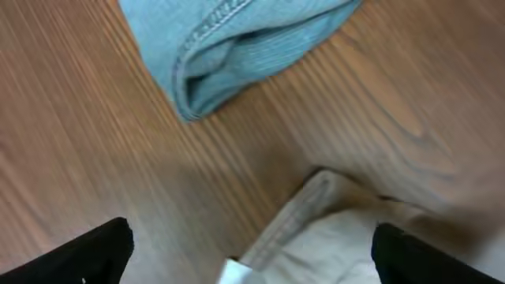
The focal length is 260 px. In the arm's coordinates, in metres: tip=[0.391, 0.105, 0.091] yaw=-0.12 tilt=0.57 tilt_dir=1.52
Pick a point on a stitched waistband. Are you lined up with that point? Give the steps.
Stitched waistband: at (288, 217)
Spot straight below the gripper: (257, 201)
Gap right in the picture ≈ 0.022 m
Gap up in the picture ≈ -0.010 m
Picture right, in the arm's axes = (cos(yaw), sin(yaw)) = (cos(-0.12), sin(-0.12)) = (0.993, -0.120)
Picture up, in the arm's axes = (-sin(yaw), cos(yaw)) = (0.120, 0.993)
Move = gap right * picture right + gap up * picture up = 0.022 * (0.993, -0.120) + (-0.010) * (0.120, 0.993) = (0.021, -0.013) m
New position = tip + move = (0.391, 0.105) + (0.021, -0.013) = (0.412, 0.092) m
Length of the move = sqrt(0.021^2 + (-0.013)^2) = 0.025 m
Lined up (within 0.02 m)? 0.025 >= 0.02, so no
